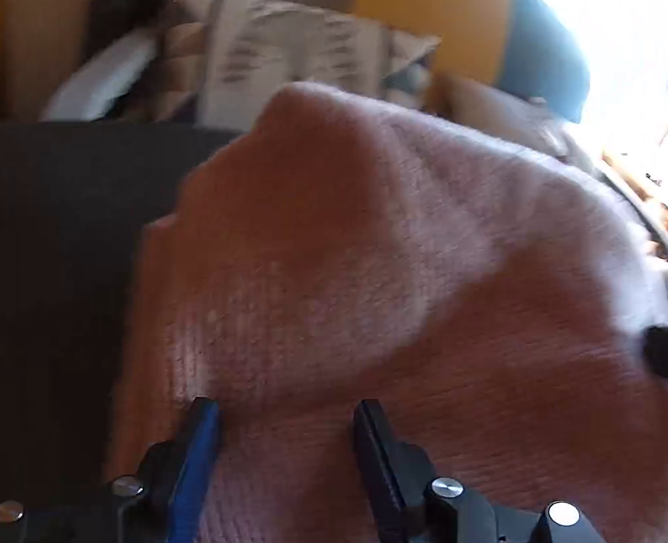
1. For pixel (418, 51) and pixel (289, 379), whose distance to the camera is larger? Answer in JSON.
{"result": "pixel (418, 51)"}
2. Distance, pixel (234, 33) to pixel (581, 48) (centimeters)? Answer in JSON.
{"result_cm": 97.6}
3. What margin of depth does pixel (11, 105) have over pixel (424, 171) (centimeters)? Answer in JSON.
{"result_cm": 74.3}
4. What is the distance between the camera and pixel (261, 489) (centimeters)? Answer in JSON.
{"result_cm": 10.3}
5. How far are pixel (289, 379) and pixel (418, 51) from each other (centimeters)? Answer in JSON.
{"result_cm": 83.6}
